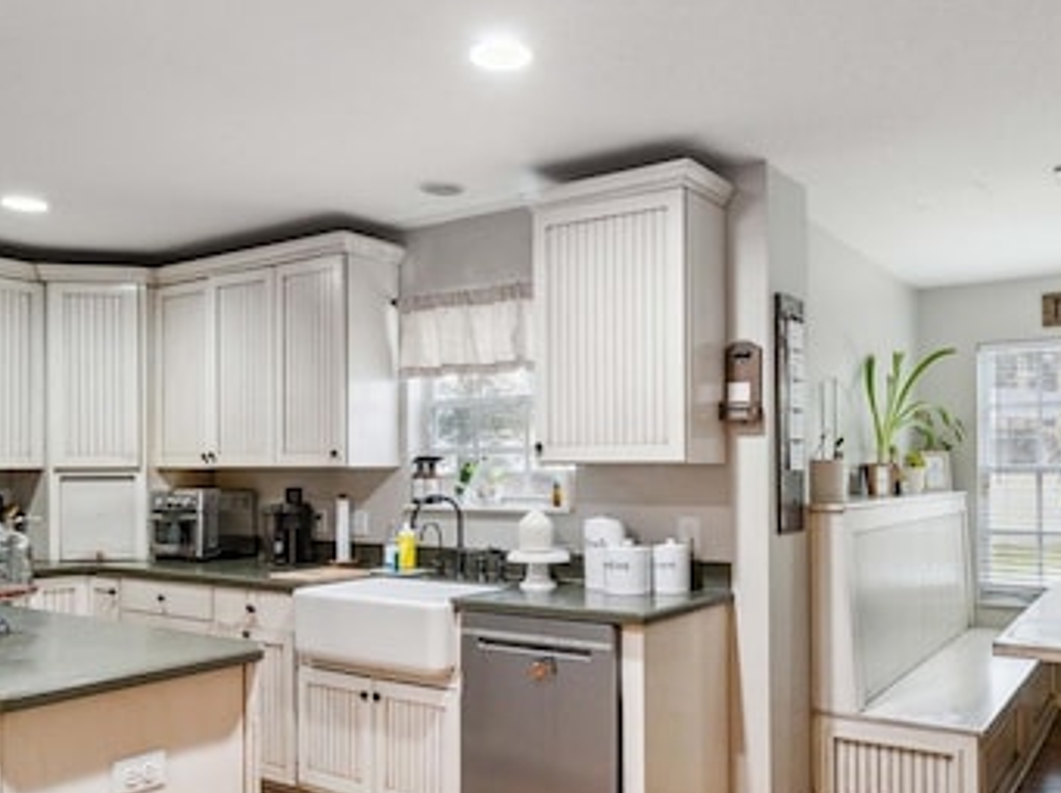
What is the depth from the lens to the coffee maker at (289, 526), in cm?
466.0
